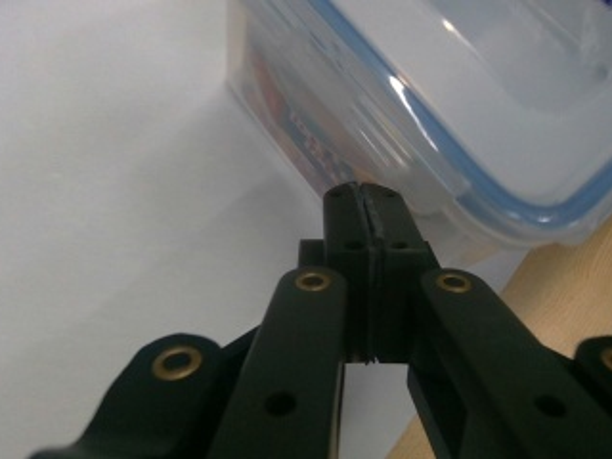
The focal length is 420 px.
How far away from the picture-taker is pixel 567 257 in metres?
0.166

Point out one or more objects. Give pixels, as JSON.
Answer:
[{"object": "box", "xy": [500, 94]}]

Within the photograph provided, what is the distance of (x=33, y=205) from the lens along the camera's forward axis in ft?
0.424

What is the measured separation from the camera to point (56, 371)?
0.113 meters

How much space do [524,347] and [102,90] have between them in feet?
0.503

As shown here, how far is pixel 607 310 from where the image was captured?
0.528 feet

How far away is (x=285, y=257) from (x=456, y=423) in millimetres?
83

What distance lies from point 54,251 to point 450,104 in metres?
0.165

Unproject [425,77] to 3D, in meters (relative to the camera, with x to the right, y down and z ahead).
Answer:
(0.056, -0.071, 0.190)

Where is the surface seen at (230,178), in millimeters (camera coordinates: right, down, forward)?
(-26, -18, 147)

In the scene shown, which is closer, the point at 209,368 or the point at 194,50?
the point at 209,368

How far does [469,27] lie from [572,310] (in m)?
0.149

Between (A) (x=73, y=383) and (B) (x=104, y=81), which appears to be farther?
(B) (x=104, y=81)

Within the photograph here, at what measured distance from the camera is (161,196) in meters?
0.139

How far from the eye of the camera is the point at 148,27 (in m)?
0.166

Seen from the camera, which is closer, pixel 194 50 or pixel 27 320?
pixel 27 320

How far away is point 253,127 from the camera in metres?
0.158

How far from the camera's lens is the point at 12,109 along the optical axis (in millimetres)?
140
